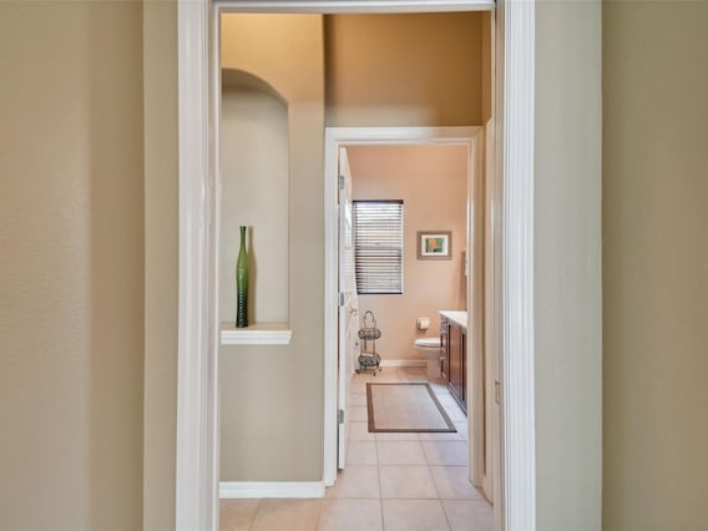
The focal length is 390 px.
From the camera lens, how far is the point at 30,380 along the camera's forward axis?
78 centimetres

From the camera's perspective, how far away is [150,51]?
1.07 m

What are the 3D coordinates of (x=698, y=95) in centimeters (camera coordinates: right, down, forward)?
(65, -32, 76)

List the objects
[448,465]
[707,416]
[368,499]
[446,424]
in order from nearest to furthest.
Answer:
[707,416] < [368,499] < [448,465] < [446,424]

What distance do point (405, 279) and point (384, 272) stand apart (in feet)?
1.02

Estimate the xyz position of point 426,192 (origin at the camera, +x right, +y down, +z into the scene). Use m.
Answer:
(1.00, -1.00, 5.43)

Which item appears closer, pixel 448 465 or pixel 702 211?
pixel 702 211

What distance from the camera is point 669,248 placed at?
833 millimetres

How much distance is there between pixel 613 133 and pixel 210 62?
110cm

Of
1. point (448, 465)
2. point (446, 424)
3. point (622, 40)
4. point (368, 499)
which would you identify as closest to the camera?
point (622, 40)

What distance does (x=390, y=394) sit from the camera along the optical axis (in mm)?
4292

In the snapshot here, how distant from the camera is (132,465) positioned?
1043mm

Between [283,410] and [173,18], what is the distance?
197cm

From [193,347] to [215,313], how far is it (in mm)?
116

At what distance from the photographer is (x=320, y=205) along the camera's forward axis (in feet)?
7.60

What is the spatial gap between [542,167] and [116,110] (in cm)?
112

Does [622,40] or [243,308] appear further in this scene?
[243,308]

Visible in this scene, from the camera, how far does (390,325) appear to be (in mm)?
5470

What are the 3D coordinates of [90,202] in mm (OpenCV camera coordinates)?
(-618, -147, 910)

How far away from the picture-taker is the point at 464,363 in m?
3.62

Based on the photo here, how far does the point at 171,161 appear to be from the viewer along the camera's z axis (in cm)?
107

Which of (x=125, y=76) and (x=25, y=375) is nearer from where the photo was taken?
(x=25, y=375)

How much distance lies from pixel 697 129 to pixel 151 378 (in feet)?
4.51
